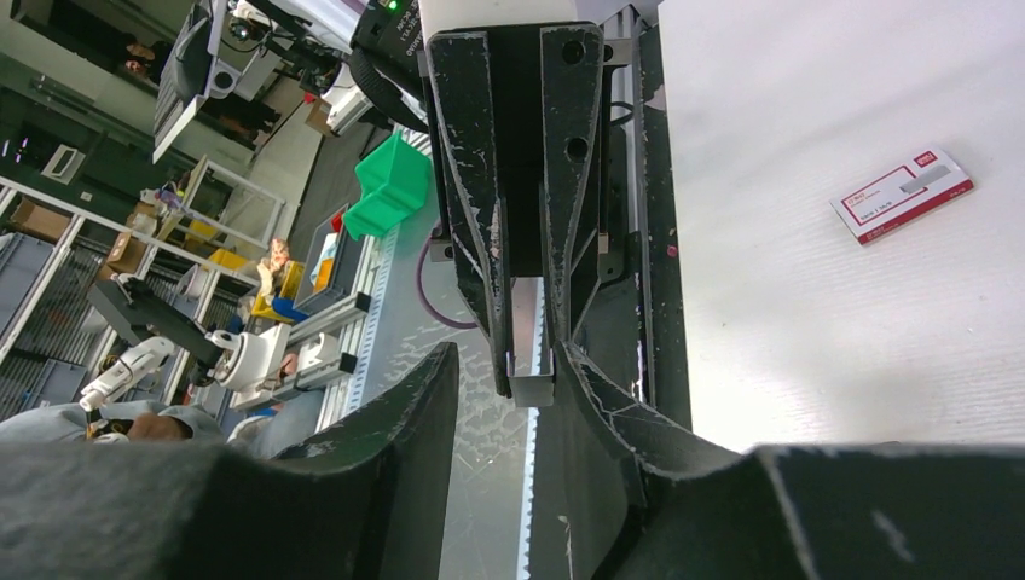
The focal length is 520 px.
Does the width of the small red-and-white box at (901,193) exceed 0.06 m?
(a) Yes (b) No
(b)
From where this photo was taken, how far away is the small red-and-white box at (901,193)?
(a) 0.73 m (b) 0.34 m
(b)
Distance between the small red-and-white box at (901,193) and the held strip at (532,392) please
(a) 0.33 m (b) 1.14 m (c) 0.61 m
(a)
How much distance separates the camera from the held strip at (532,392)?
(a) 0.34 m (b) 0.16 m
(b)
